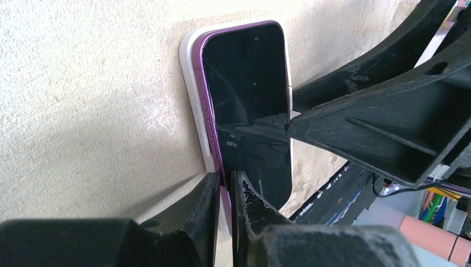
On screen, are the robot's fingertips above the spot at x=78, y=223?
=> Yes.
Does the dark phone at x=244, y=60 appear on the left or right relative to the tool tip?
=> Relative to the end effector, the dark phone falls on the right.
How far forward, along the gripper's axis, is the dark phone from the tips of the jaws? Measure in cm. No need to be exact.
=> The forward distance from the fingertips along the approach axis to the dark phone is 4 centimetres.
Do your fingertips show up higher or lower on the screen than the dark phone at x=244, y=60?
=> In the photo, the fingertips appear lower than the dark phone at x=244, y=60.
